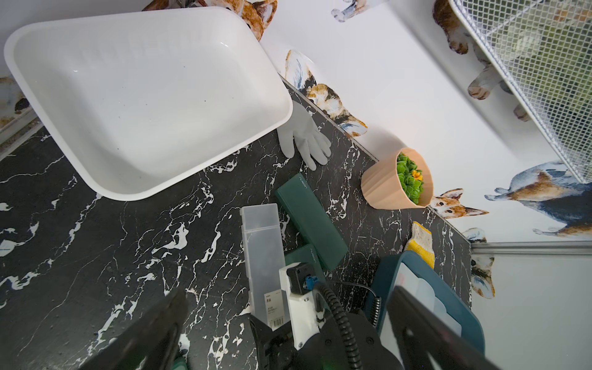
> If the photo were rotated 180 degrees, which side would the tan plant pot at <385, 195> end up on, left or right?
left
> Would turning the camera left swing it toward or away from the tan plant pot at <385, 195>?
away from
